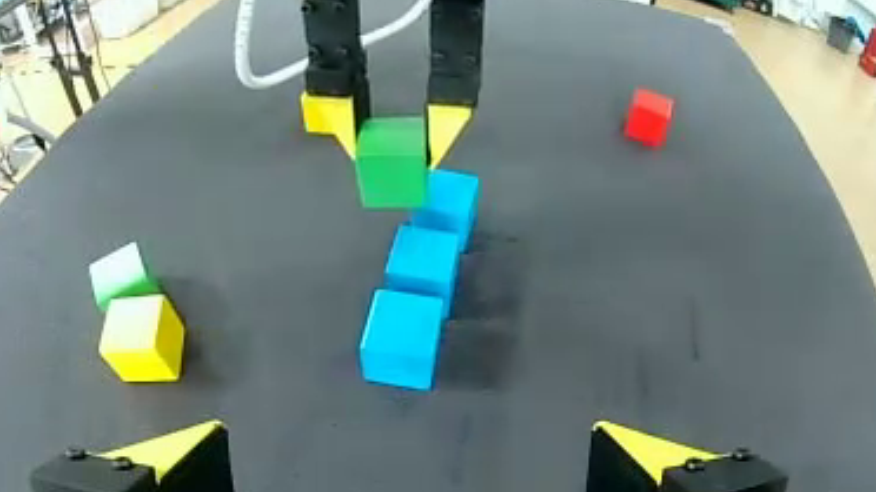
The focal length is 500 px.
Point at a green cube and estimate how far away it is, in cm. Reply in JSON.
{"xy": [394, 142], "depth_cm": 21.3}
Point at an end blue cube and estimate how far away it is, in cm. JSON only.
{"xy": [403, 326], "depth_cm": 20.1}
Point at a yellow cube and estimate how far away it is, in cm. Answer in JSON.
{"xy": [142, 342], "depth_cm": 18.9}
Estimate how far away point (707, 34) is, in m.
0.530
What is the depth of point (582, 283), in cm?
25.7
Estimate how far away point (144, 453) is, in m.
0.077
